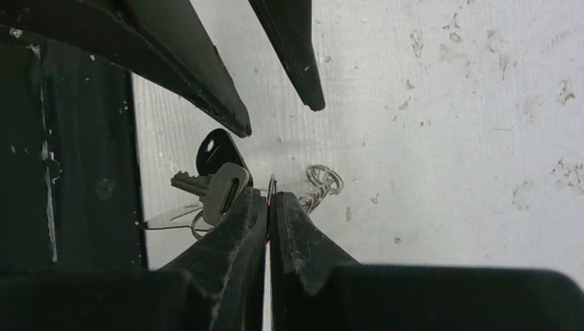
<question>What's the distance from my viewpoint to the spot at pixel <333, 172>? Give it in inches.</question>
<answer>It's 13.0 inches away.</answer>
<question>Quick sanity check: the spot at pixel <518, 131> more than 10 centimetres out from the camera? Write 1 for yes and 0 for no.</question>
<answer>1</answer>
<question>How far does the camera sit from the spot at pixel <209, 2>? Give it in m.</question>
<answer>0.315 metres from the camera.</answer>
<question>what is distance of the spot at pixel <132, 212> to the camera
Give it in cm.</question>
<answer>31.3 centimetres, roughly.</answer>
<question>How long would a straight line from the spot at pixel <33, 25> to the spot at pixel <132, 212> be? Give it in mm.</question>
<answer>The distance is about 241 millimetres.</answer>
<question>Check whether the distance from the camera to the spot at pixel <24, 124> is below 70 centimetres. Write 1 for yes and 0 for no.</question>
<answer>1</answer>
